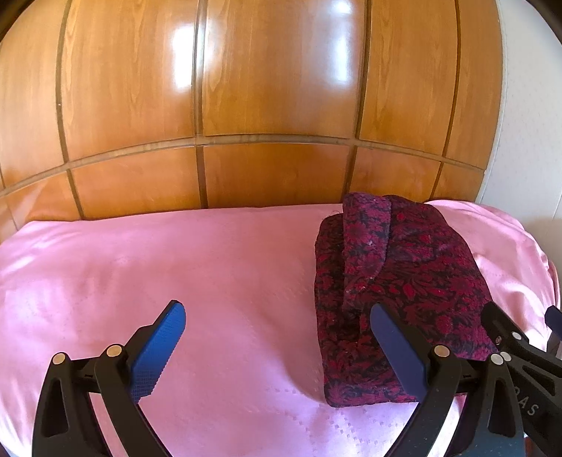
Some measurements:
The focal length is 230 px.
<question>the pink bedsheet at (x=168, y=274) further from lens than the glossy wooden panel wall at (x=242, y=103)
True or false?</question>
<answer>false</answer>
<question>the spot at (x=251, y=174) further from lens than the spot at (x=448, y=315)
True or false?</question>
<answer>true</answer>
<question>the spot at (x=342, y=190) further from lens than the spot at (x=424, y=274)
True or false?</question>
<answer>true</answer>
